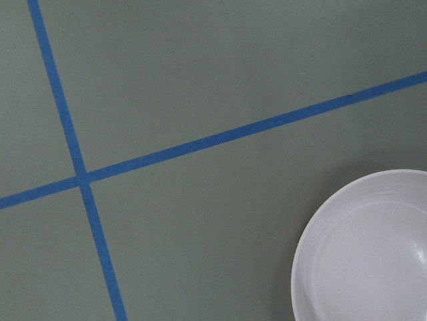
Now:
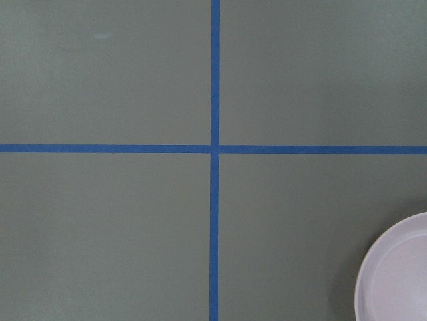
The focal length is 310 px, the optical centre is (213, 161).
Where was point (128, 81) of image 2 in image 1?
out of view
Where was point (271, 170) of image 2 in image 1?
[159, 185]
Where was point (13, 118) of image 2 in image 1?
out of view
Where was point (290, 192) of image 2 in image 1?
[190, 203]
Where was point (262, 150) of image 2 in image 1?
[142, 163]
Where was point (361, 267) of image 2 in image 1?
[293, 273]
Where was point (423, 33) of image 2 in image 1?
out of view
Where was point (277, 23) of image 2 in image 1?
out of view
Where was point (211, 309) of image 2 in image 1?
out of view
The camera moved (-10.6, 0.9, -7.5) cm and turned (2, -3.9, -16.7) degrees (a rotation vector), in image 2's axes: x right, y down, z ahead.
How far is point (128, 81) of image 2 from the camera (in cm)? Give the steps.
In image 1: out of view, so can't triangulate
Depth by eye ≈ 38.1 cm
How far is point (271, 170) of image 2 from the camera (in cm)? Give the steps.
In image 1: (159, 185)
Lens distortion: small
Corrected for the turn = (159, 185) rotated by (-2, 3.9, 16.7) degrees = (174, 182)
Parallax in x = 174 − 271 = -97 px
Pixels from centre = 174 − 213 = -39 px
Depth = (focal length × move right − pixels from centre × move ahead) ÷ parallax = (310 × (-10.6) − (-39) × (-7.5)) ÷ (-97) = (-3286 − 292.5) ÷ (-97) = -3578.5 ÷ (-97) = 36.9 cm
